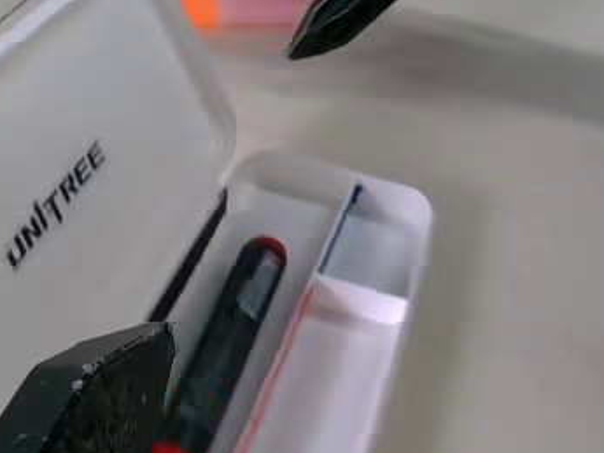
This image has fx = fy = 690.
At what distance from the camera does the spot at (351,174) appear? I'd estimate 298 millimetres.
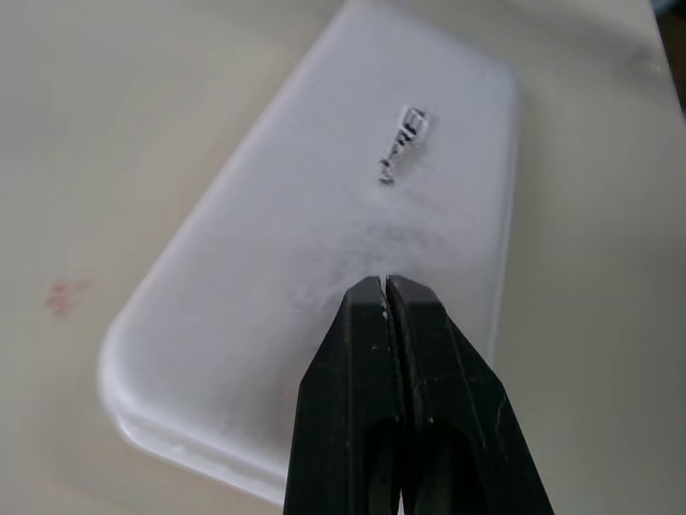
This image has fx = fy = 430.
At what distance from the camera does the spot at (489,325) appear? I'd estimate 112 millimetres.
